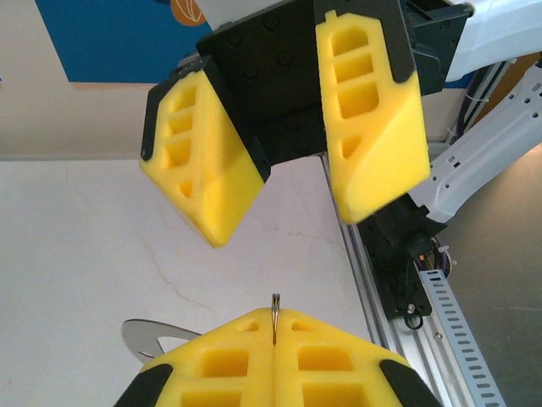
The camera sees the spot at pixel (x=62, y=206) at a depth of 22.5 inches.
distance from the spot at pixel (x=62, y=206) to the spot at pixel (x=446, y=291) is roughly 25.7 inches
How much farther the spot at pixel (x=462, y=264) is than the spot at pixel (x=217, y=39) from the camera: 16.6 inches.
